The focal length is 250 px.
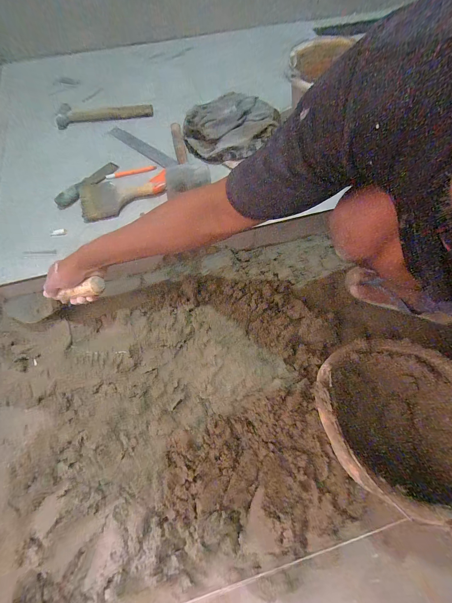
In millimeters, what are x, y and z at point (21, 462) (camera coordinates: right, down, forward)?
(-376, 296, 461)

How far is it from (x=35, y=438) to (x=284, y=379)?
491 mm

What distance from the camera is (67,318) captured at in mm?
549

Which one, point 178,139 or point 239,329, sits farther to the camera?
point 178,139

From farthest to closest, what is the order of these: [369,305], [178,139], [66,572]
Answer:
[178,139], [369,305], [66,572]

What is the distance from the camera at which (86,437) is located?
0.47 meters

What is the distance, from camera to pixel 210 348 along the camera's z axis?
1.708 ft

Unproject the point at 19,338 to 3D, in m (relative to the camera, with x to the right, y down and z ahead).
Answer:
(-0.441, 0.079, 0.534)

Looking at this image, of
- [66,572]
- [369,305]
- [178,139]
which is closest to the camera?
[66,572]

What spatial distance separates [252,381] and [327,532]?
0.26 metres

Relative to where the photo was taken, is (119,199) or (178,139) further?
(178,139)

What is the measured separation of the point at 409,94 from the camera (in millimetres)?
422

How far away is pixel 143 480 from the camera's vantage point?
445 mm

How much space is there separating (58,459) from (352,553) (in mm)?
542

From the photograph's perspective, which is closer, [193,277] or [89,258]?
[89,258]

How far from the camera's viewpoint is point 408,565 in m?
0.43

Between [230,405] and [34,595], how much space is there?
40.5cm

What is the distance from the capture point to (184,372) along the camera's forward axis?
51.2 centimetres

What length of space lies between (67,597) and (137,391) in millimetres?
307

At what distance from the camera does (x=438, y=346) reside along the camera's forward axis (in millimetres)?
433

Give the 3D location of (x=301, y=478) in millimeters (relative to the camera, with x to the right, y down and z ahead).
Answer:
(135, 315, 446)

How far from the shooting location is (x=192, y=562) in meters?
0.40

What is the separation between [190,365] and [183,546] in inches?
11.34
